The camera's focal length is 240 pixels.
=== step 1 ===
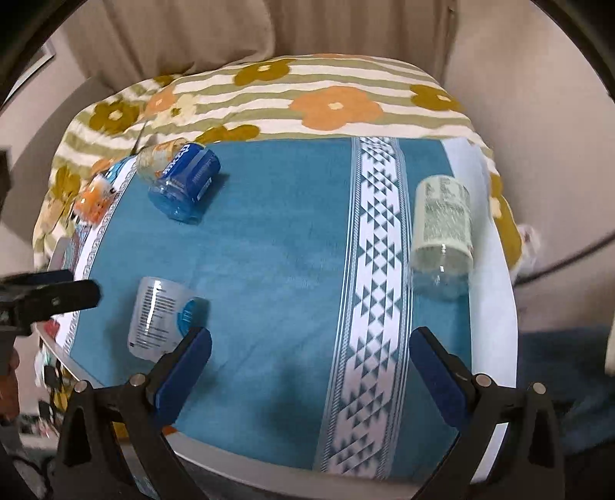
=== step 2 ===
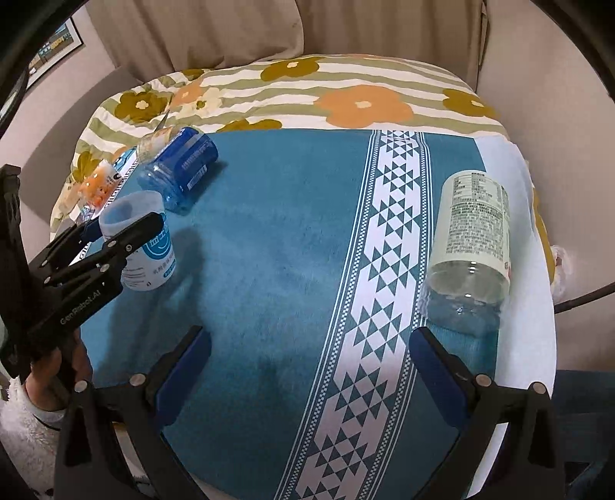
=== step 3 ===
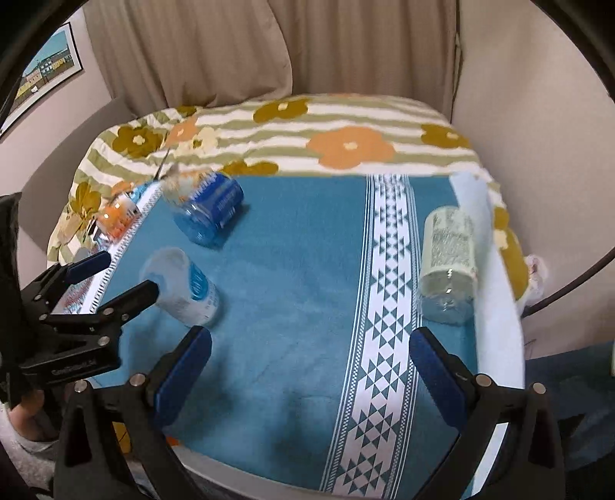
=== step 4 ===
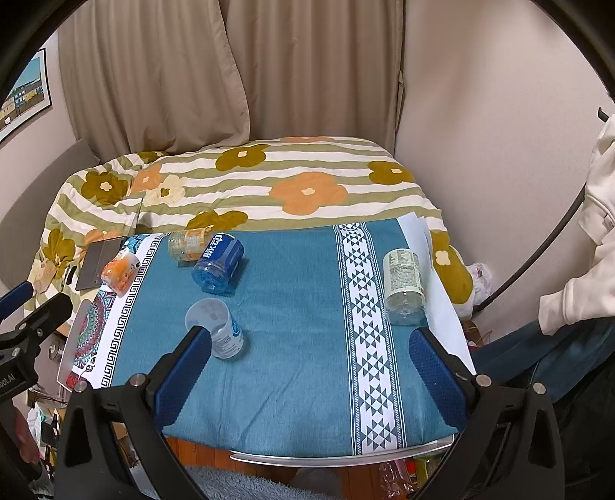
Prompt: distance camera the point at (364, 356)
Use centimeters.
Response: around 31.1 centimetres

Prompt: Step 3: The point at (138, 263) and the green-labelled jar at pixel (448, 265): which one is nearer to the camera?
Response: the green-labelled jar at pixel (448, 265)

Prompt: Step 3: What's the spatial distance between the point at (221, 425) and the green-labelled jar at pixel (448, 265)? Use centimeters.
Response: around 26.5 centimetres

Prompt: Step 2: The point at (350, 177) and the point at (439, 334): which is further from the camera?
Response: the point at (350, 177)

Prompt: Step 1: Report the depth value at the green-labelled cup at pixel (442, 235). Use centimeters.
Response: around 17.7 centimetres

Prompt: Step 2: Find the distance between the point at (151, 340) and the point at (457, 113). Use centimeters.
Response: around 86.9 centimetres

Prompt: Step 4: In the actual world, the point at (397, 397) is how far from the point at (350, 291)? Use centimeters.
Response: around 18.7 centimetres

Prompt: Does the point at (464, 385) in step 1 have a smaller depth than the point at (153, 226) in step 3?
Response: yes

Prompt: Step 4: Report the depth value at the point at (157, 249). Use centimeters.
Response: around 45.2 centimetres

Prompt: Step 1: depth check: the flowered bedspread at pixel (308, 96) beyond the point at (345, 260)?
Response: yes

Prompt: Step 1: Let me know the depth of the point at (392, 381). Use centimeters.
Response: around 18.7 centimetres

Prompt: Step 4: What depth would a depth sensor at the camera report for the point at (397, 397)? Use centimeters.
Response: around 26.7 centimetres

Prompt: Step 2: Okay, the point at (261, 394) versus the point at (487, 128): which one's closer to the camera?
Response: the point at (261, 394)

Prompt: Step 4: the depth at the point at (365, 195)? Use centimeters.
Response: around 85.1 centimetres

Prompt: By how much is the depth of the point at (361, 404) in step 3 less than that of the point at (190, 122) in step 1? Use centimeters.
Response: 52.3 centimetres

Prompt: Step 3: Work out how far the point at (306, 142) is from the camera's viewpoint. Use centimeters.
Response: around 75.3 centimetres

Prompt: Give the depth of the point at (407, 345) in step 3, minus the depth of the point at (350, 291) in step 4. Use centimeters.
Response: -17.5 centimetres

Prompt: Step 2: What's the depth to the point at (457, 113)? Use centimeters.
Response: around 50.7 centimetres

